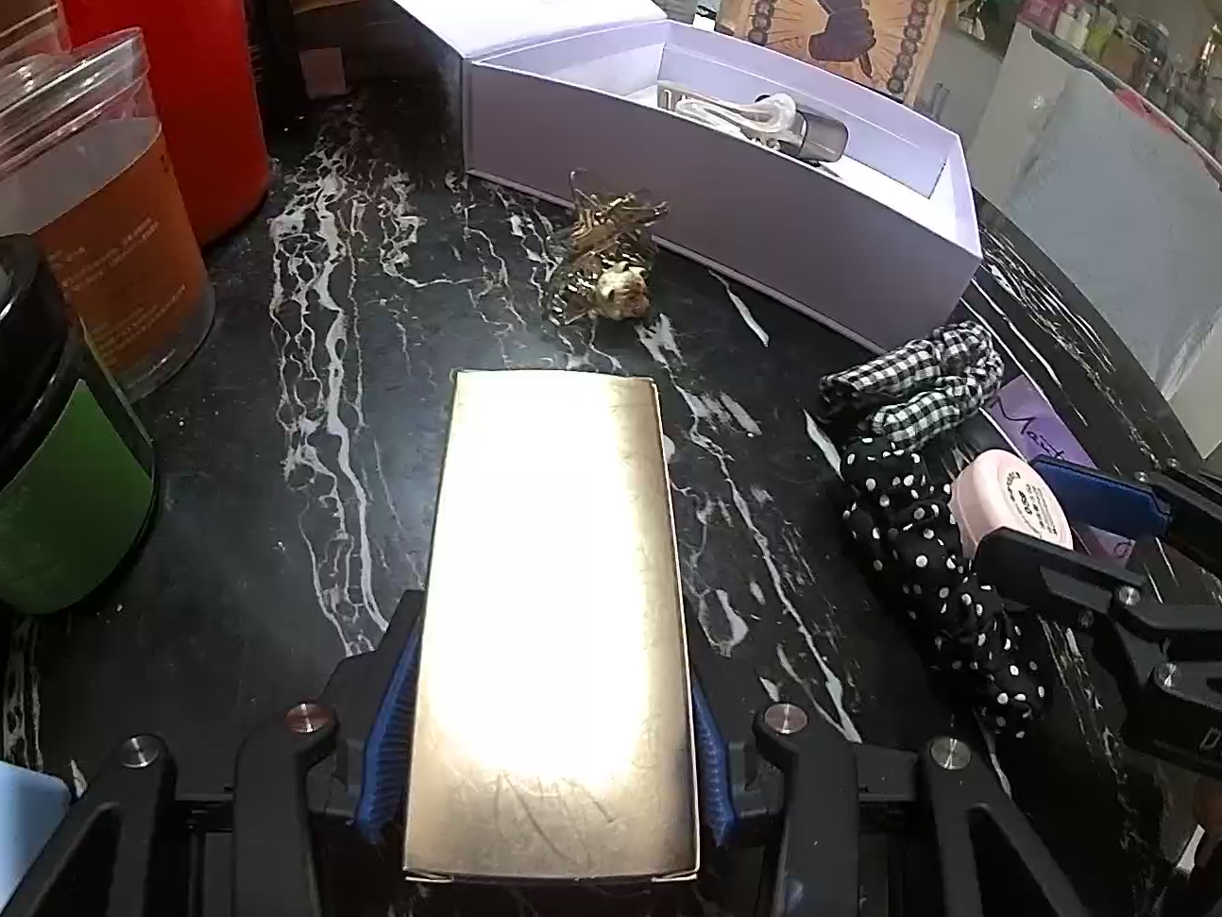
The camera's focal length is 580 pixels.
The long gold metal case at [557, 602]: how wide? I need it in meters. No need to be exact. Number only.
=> 0.04
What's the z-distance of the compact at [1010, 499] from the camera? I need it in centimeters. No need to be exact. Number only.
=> 12
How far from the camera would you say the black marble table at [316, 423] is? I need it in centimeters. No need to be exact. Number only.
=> 16
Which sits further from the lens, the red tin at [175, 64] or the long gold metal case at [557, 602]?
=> red tin
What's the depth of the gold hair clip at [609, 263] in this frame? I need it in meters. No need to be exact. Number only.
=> 0.18
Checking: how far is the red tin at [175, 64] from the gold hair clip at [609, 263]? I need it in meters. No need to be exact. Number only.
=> 0.18
